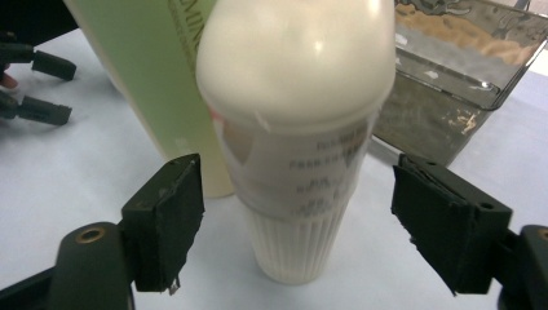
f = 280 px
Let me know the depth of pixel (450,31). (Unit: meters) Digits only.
0.301
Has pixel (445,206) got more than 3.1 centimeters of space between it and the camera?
Yes.
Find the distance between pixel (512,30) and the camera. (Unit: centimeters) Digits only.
26.6
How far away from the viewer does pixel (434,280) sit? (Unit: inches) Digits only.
7.6
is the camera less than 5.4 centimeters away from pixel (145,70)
No.
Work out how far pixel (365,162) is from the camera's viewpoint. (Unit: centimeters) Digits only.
25.5
